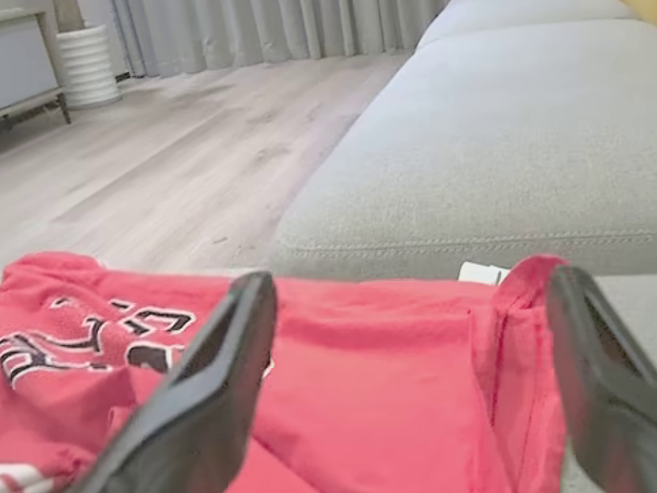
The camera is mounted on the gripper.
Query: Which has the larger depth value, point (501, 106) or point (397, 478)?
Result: point (501, 106)
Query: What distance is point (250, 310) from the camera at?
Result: approximately 9.9 cm
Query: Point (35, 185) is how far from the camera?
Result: approximately 221.8 cm
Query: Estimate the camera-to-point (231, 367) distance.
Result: approximately 8.8 cm
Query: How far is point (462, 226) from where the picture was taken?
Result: approximately 58.2 cm
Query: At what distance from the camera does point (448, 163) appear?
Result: approximately 66.6 cm
